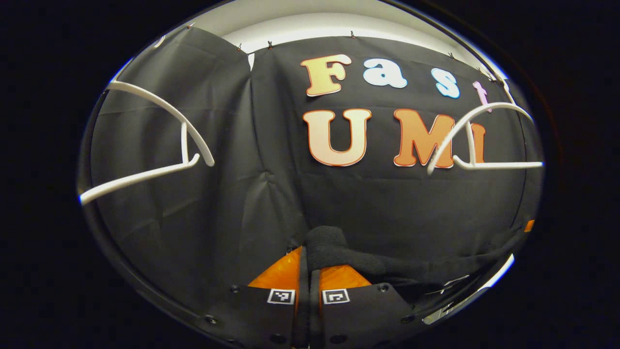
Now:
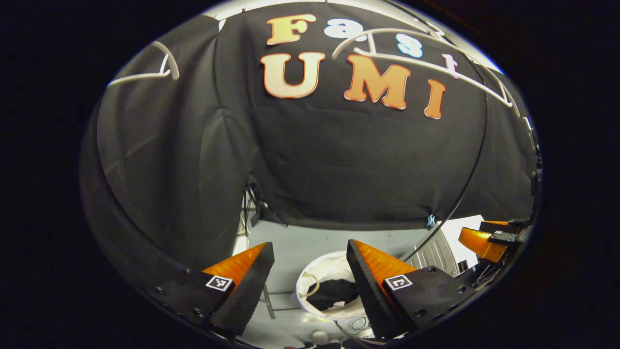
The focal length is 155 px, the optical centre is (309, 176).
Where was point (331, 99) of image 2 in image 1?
[380, 166]
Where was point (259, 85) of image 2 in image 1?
[304, 147]
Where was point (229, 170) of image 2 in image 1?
[271, 234]
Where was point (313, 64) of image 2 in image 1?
[360, 124]
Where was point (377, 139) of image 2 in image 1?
[425, 204]
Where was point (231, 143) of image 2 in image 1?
[275, 208]
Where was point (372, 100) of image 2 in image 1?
[421, 163]
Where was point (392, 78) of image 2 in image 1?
[438, 132]
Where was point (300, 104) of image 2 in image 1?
[348, 173]
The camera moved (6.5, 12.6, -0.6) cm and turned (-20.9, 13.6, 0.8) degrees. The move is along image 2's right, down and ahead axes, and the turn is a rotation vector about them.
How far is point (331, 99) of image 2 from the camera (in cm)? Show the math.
Same point in image 1: (380, 166)
Lens distortion: too large to triangulate
Depth by eye ≈ 68.6 cm
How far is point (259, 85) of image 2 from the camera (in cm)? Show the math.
Same point in image 1: (304, 147)
Lens distortion: too large to triangulate
Depth by eye ≈ 66.2 cm
